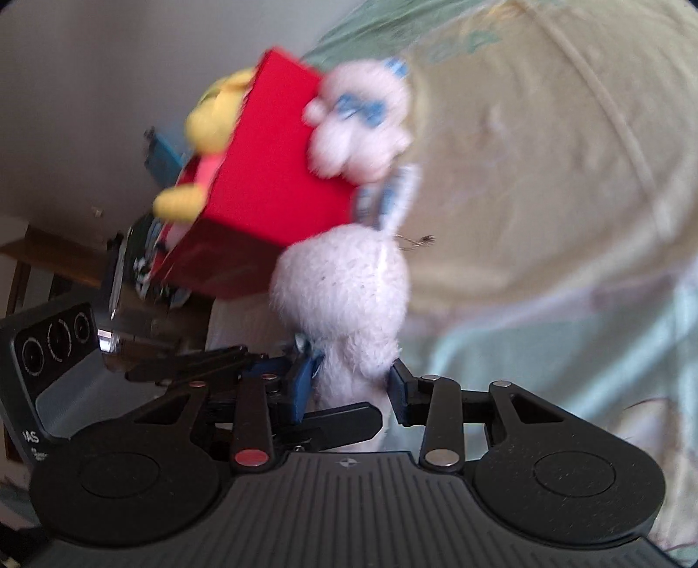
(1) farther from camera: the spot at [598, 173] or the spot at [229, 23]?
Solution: the spot at [229, 23]
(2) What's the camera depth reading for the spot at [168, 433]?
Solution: ~5.9 cm
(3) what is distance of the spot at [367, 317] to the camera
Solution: ~14.3 cm
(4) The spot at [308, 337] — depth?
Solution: ~15.6 cm
